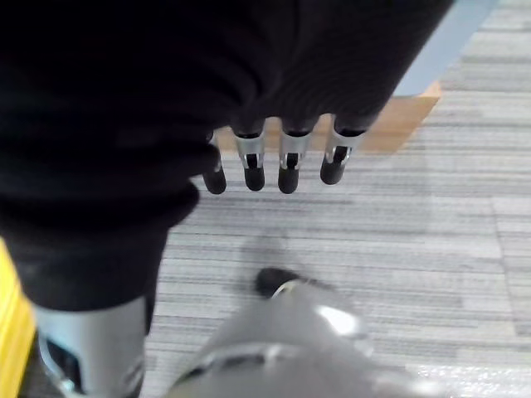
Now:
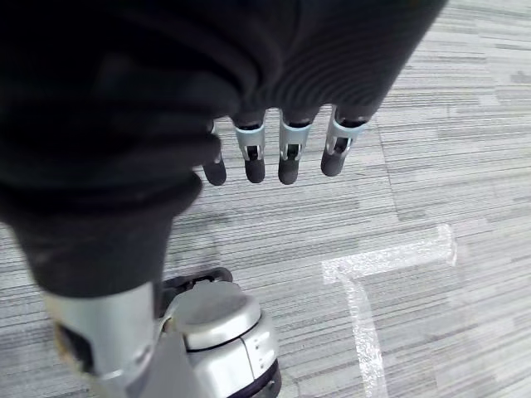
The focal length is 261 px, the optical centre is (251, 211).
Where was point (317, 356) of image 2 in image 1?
out of view
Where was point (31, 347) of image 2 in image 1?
hidden
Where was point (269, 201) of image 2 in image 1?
[350, 281]
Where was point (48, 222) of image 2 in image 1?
on the gripper
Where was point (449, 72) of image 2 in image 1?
out of view
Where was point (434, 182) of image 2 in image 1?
out of view
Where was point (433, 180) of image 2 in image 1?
out of view
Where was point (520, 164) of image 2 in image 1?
out of view
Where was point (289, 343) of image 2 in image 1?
out of view
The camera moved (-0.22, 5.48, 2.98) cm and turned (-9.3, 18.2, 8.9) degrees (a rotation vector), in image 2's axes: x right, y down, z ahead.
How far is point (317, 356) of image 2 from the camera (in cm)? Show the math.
Same point in image 1: out of view, so can't triangulate
Depth: about 56.2 cm
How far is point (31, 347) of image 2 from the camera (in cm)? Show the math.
Same point in image 1: hidden, so can't triangulate
Depth: about 46.3 cm
